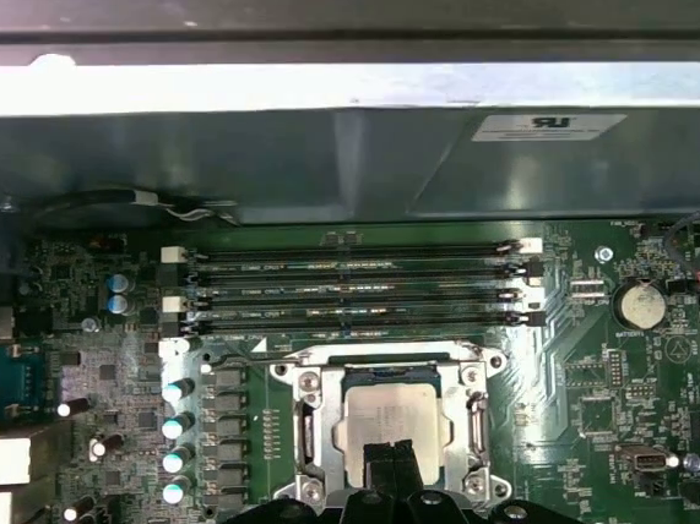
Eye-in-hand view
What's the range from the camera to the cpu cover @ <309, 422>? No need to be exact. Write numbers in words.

two hundred five millimetres

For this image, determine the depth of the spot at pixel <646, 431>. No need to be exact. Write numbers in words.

two hundred eleven millimetres

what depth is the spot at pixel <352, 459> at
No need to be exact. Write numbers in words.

one hundred ninety-eight millimetres

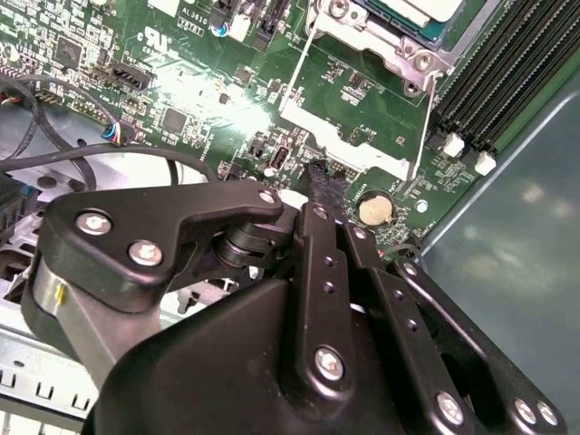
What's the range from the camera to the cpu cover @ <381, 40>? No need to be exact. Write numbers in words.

one hundred sixty-one millimetres

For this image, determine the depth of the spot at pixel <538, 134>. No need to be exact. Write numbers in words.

one hundred seventy-seven millimetres

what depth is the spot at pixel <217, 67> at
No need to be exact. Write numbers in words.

one hundred seventy-seven millimetres

